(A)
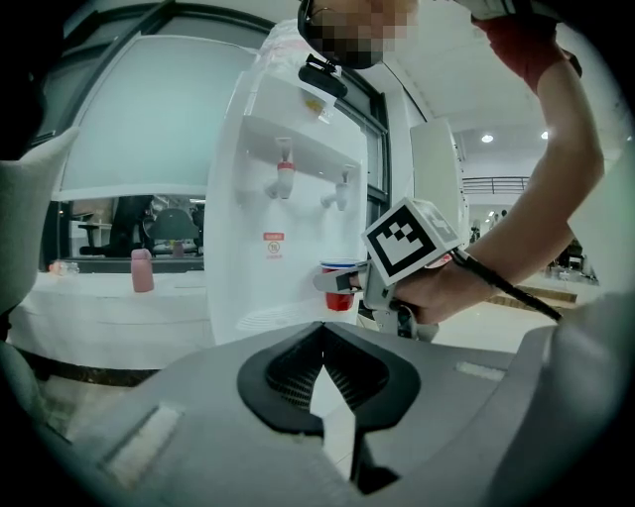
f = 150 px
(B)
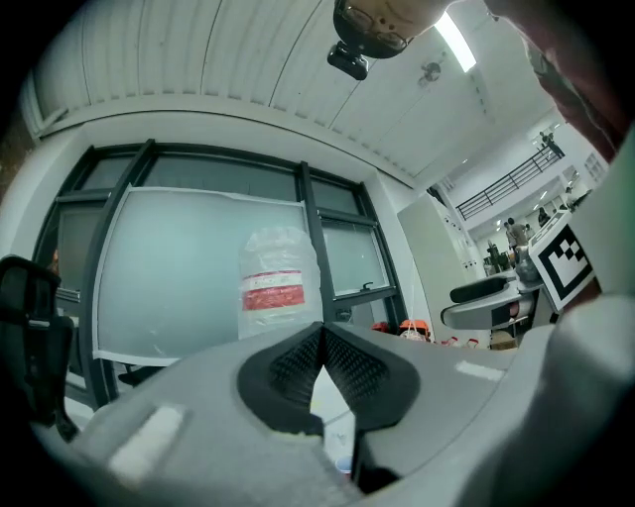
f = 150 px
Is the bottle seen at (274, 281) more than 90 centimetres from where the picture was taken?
no
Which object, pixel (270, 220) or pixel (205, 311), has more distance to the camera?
pixel (270, 220)
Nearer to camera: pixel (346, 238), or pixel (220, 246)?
pixel (220, 246)
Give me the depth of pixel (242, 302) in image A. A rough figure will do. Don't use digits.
nineteen centimetres
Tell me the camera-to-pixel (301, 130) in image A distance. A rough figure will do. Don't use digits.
nineteen centimetres
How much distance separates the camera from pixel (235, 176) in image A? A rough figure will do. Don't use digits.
seventeen centimetres
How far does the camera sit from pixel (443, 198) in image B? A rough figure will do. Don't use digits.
five hundred thirty-three centimetres
